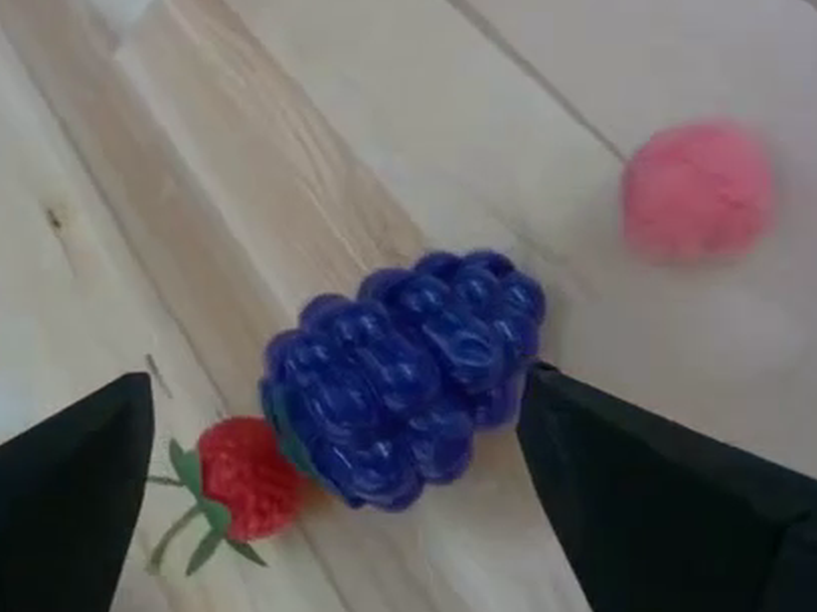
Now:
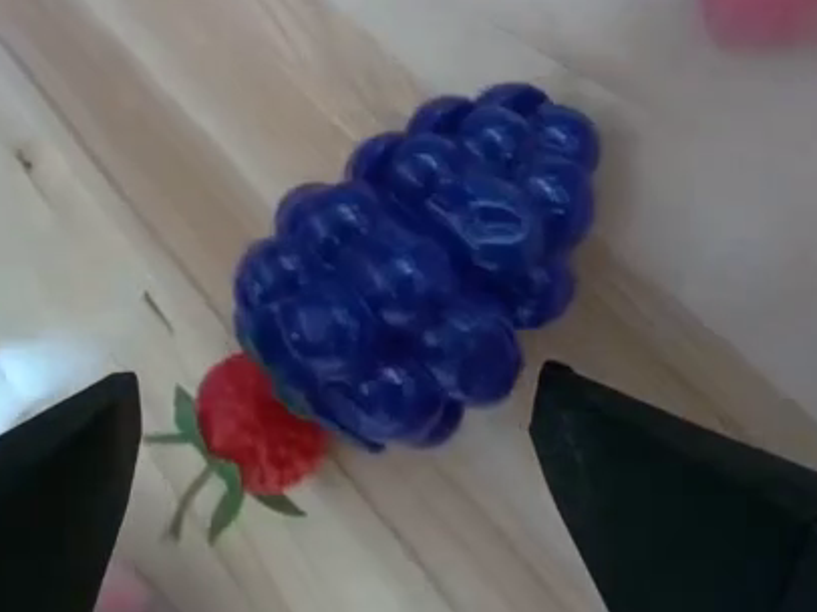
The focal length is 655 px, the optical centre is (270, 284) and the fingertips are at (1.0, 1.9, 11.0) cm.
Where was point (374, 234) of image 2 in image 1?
[385, 341]
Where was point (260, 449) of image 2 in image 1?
[249, 499]
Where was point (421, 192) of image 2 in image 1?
[420, 317]
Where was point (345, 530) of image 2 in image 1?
[294, 586]
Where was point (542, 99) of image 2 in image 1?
[511, 268]
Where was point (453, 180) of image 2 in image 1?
[445, 313]
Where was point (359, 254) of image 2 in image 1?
[373, 354]
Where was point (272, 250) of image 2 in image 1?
[306, 340]
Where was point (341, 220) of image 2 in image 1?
[362, 327]
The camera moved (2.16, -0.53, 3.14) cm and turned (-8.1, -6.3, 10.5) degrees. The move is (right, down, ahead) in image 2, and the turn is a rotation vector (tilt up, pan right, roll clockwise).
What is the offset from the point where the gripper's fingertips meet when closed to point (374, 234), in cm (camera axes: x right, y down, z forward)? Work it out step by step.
Same point in image 1: (385, 341)
Lens distortion: small
Without the rotation = (385, 341) rotated by (8.1, 6.3, -10.5) degrees = (461, 220)
Parallax in x = 461 - 374 = 87 px
Pixels from centre = 461 - 270 = 191 px
Depth = (focal length * move right - pixels from centre * move ahead) / parallax = (655 * 2.16 - 191 * 3.14) / 87 = (1414.8 - 599.74) / 87 = 815.06 / 87 = 9.4 cm
Right of the camera = (x - centre x) * depth / focal length = (374 - 270) * 9.4 / 655 = 1.5 cm
Down from the camera = (y - centre y) * depth / focal length = (234 - 284) * 9.4 / 655 = -0.7 cm
Offset = (right, down, depth) - fingertips = (1.5, -0.7, 9.4) - (1.0, 1.9, 11.0) = (0.5, -2.6, -1.6) cm
Between the fingers? no
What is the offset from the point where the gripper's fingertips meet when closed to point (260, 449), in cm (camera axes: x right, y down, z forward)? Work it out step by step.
Same point in image 1: (249, 499)
Lens distortion: small
Without the rotation = (249, 499) rotated by (8.1, 6.3, -10.5) degrees = (350, 395)
Parallax in x = 350 - 260 = 90 px
Pixels from centre = 350 - 270 = 80 px
Depth = (focal length * move right - pixels from centre * move ahead) / parallax = (655 * 2.16 - 80 * 3.14) / 90 = (1414.8 - 251.2) / 90 = 1163.6 / 90 = 12.9 cm
Right of the camera = (x - centre x) * depth / focal length = (260 - 270) * 12.9 / 655 = -0.2 cm
Down from the camera = (y - centre y) * depth / focal length = (449 - 284) * 12.9 / 655 = 3.2 cm
Offset = (right, down, depth) - fingertips = (-0.2, 3.2, 12.9) - (1.0, 1.9, 11.0) = (-1.2, 1.3, 1.9) cm
Between the fingers? no
